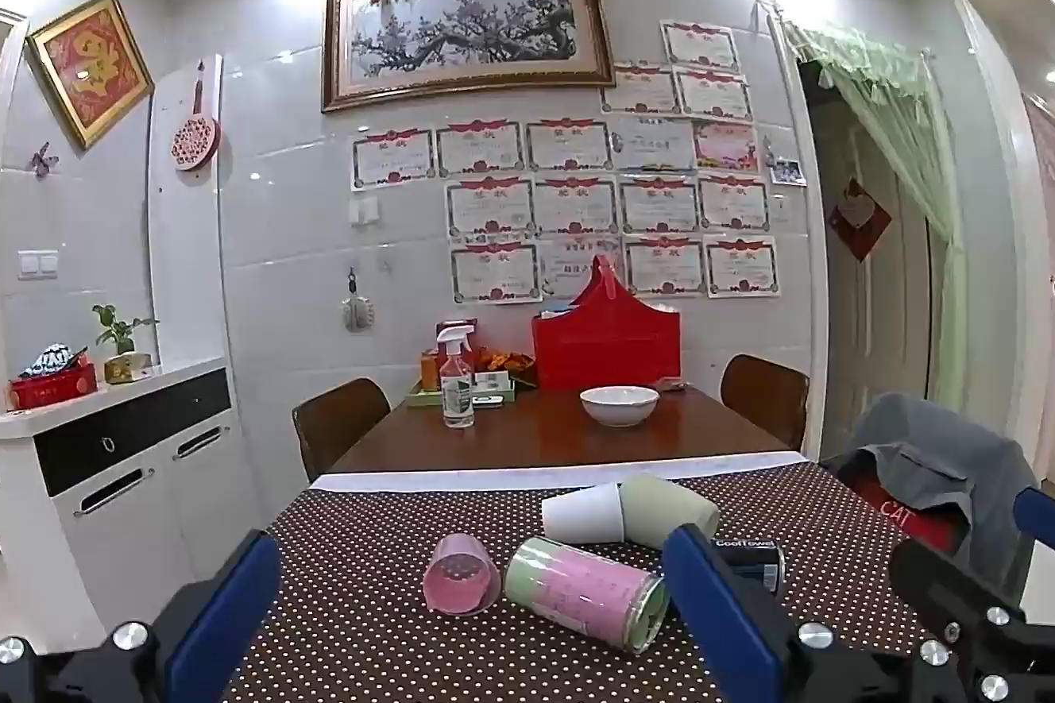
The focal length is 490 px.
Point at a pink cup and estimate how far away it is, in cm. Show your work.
Position in the image: (460, 574)
Endpoints: (423, 576), (499, 572)
Span in the image = sqrt((499 - 423)^2 + (576 - 572)^2) = 76 px
Real span: about 6.9 cm
Distance from the camera = focal length * real span / span in the image = 490 * 6.9 / 76 = 44.5 cm
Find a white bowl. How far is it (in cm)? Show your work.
Position in the image: (619, 405)
Endpoints: (582, 407), (655, 407)
Span in the image = 655 - 582 = 73 px
Real span: about 15.2 cm
Distance from the camera = focal length * real span / span in the image = 490 * 15.2 / 73 = 102.0 cm
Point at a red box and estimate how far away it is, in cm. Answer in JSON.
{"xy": [605, 341], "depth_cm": 131.7}
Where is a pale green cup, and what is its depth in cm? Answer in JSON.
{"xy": [673, 511], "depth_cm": 47.5}
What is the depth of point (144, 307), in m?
1.59
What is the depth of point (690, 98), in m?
1.30
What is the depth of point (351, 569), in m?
0.52
